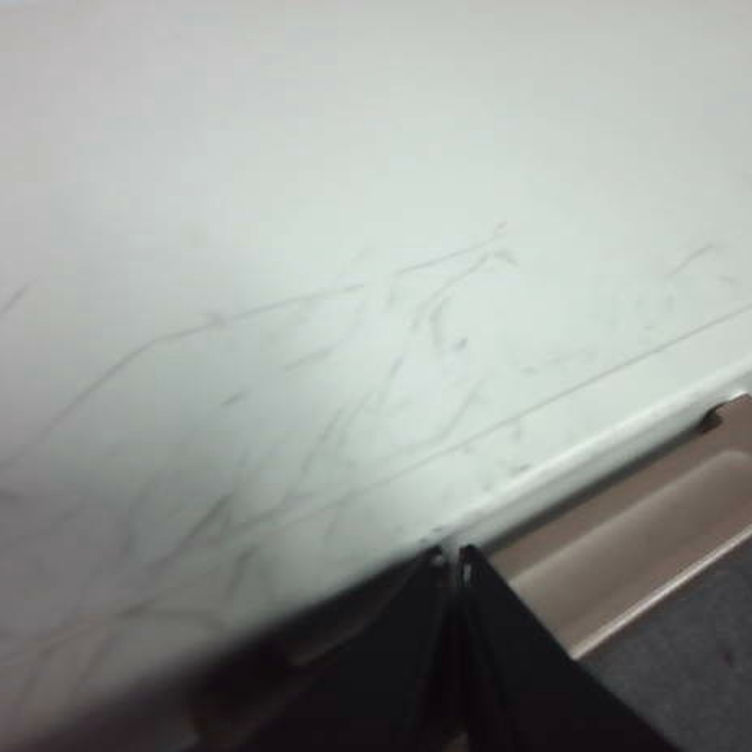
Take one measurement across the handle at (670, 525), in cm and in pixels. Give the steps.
True span ≈ 2.3 cm
Endpoints: (635, 474), (702, 570)
Apparent span = √((702 - 635)² + (570 - 474)²) = 117 px
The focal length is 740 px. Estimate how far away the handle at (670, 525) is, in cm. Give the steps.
Depth = focal length · true span / apparent span = 740 · 2.3 / 117 = 14.5 cm
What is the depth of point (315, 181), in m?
0.173
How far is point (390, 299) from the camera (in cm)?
15.4
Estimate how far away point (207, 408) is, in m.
0.130
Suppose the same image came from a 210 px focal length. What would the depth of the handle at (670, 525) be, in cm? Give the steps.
Depth = focal length · true span / apparent span = 210 · 2.3 / 117 = 4.1 cm
